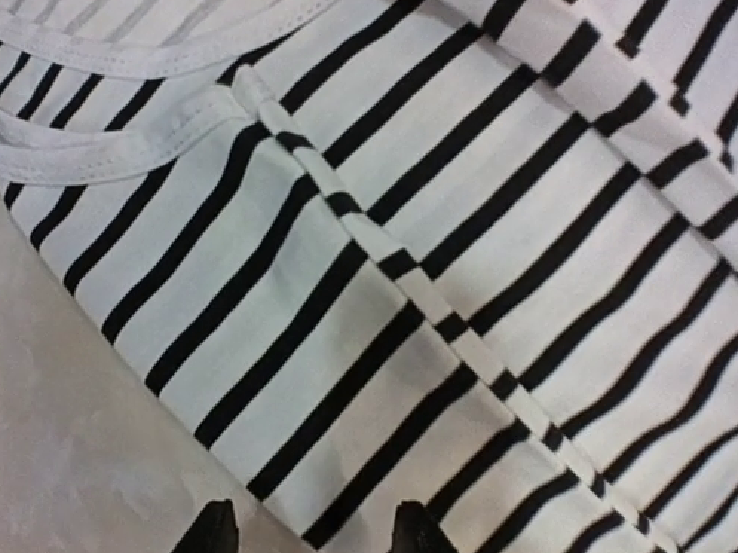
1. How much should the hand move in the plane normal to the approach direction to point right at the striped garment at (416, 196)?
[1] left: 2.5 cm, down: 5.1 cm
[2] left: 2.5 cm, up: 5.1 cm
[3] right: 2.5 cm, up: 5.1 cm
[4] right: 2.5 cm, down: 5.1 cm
[3] right: 2.5 cm, up: 5.1 cm
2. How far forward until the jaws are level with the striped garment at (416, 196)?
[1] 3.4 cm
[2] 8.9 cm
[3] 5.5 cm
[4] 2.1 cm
[3] 5.5 cm
